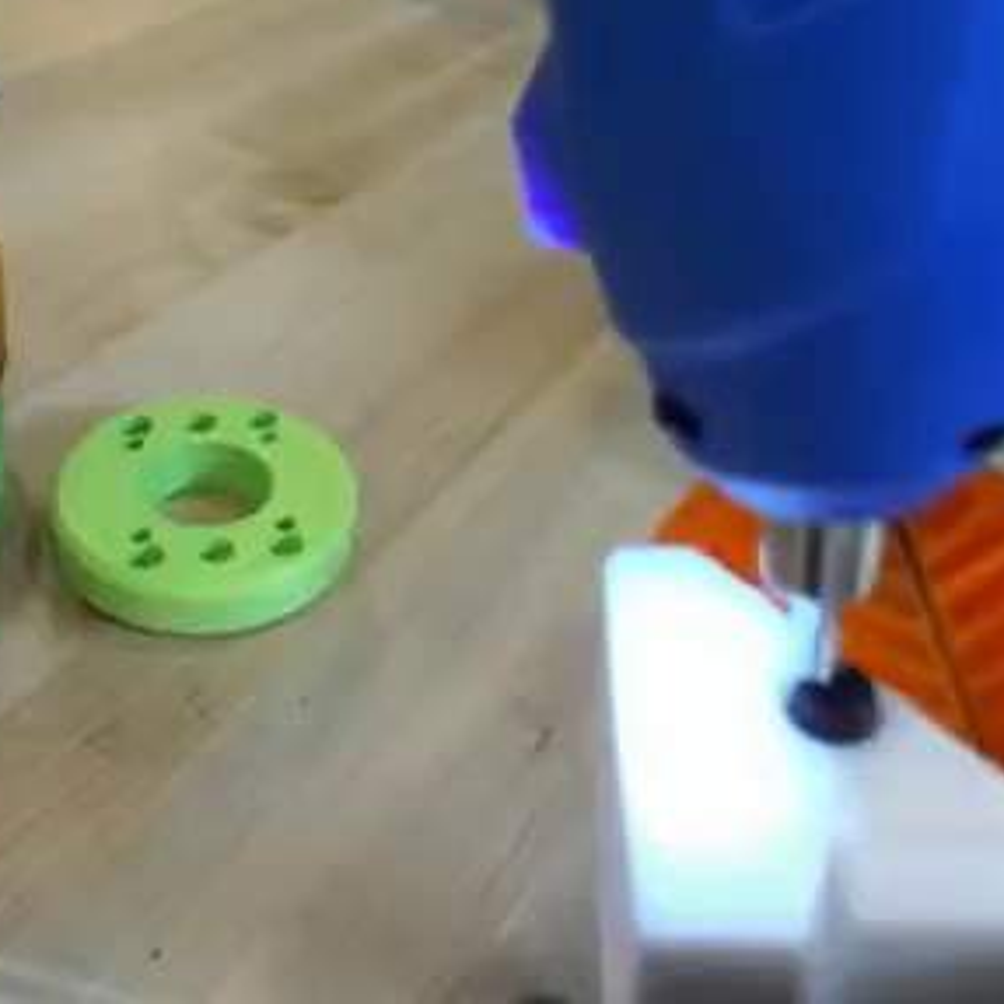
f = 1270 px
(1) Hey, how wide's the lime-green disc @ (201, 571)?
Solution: 0.084m
